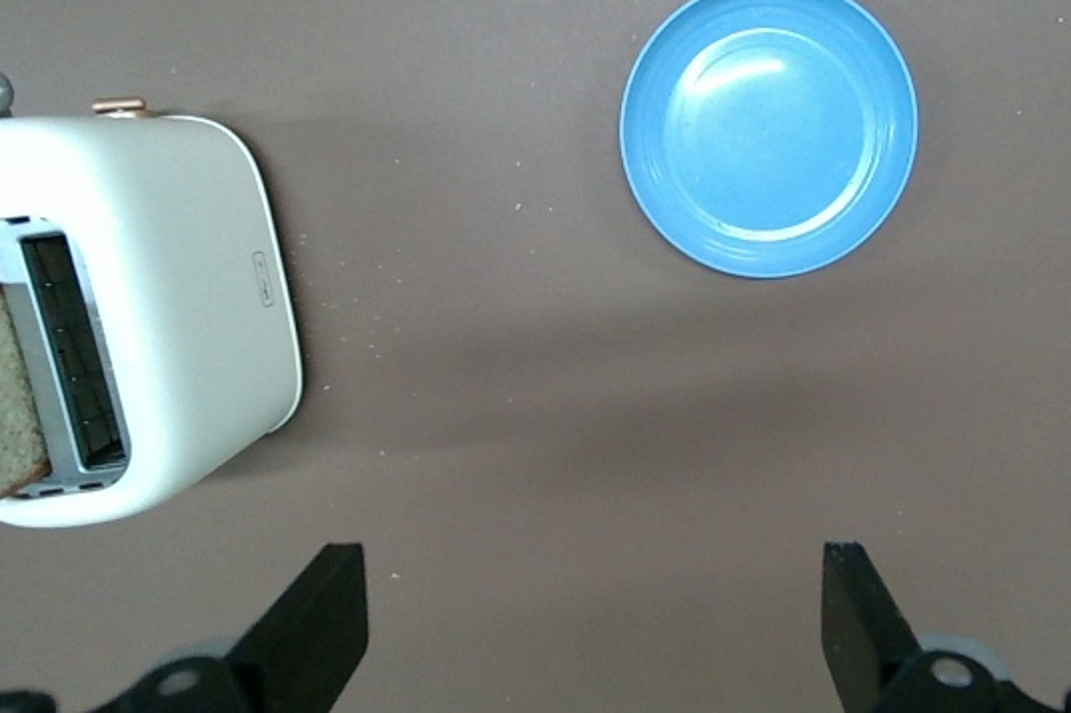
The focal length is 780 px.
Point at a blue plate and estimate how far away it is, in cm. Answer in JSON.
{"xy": [770, 116], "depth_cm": 52.9}
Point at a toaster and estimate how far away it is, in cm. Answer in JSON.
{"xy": [144, 282], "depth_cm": 40.5}
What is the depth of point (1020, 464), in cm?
57.3
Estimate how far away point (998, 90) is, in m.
0.53
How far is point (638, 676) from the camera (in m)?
0.60
